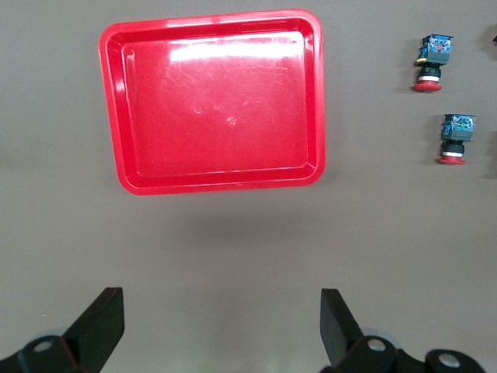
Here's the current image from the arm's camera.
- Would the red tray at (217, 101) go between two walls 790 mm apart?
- yes
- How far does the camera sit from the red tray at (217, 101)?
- 53.1 cm
